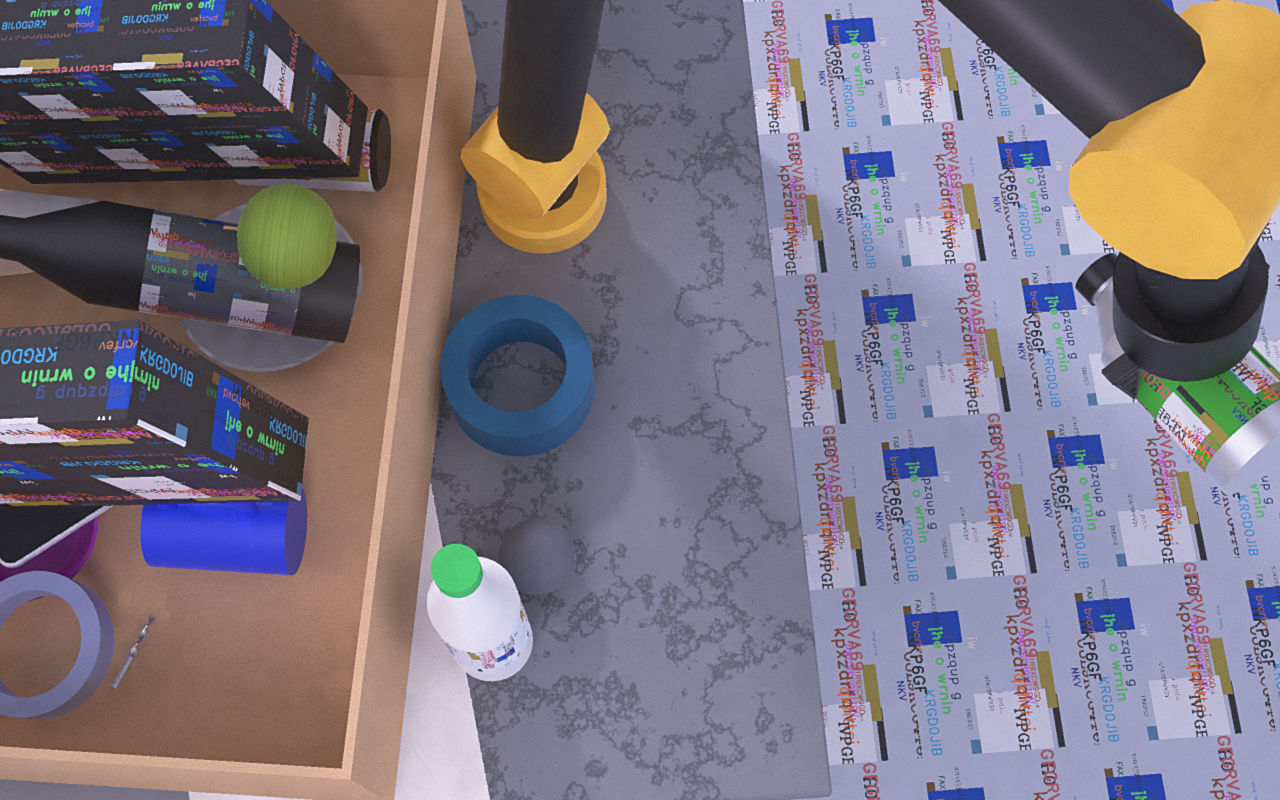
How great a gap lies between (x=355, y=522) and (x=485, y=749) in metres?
0.199

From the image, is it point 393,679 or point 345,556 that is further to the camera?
point 345,556

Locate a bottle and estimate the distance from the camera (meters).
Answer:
(478, 613), 1.002 meters

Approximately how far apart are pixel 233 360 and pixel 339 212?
155 millimetres

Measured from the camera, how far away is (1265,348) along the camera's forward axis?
208.0cm

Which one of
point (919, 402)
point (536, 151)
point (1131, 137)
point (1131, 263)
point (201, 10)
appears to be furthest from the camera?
point (919, 402)

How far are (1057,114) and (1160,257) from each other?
63.13 inches

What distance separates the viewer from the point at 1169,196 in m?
0.635

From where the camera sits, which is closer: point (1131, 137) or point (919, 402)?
point (1131, 137)

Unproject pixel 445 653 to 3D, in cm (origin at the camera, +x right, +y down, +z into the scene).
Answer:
(-14.4, 18.8, 116.6)

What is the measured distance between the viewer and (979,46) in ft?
7.342

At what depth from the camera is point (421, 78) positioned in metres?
1.327

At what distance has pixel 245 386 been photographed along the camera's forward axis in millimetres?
1004

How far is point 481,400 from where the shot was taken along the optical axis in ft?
3.886

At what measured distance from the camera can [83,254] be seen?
43.73 inches

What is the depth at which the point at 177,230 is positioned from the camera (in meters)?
1.134

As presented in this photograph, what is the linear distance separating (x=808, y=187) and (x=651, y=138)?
0.885 meters

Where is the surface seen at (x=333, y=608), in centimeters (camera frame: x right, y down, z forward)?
(-22.9, 15.6, 117.6)
